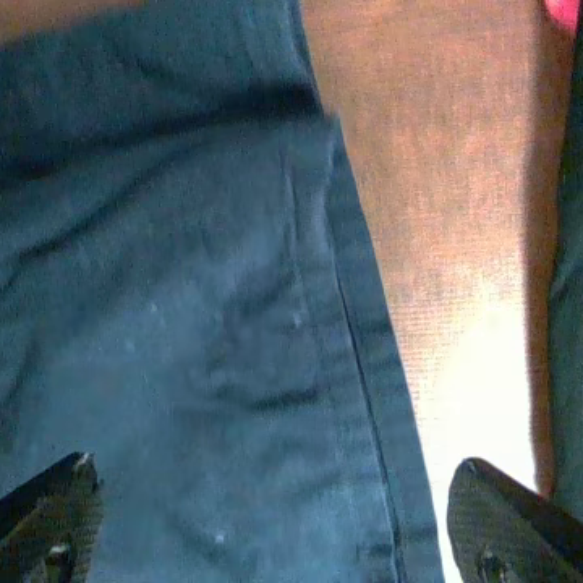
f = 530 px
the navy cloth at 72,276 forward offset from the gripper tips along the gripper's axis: 9.5 centimetres
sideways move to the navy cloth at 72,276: 7.1 centimetres left
